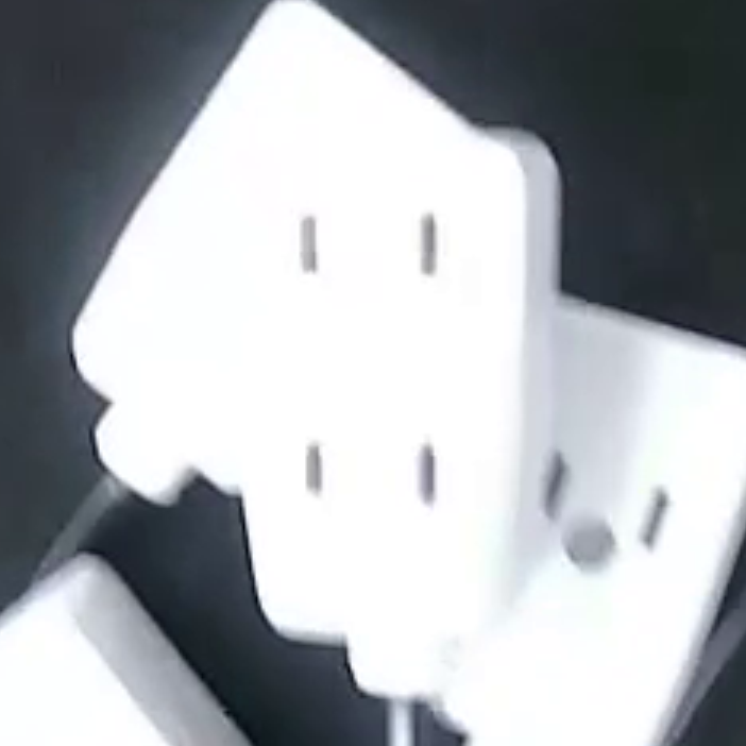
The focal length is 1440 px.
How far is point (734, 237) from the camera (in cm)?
17.6
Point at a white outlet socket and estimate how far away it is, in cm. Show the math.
Pixel: (667, 416)
Opposite edges: (529, 551), (716, 606)
Apparent span = √((716 − 529)² + (606 − 551)²) = 195 px
Actual span ≈ 2.2 cm
Depth = focal length × actual span ÷ apparent span = 1440 × 2.2 ÷ 195 = 16.2 cm
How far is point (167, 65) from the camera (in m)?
0.184
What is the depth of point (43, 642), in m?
0.165
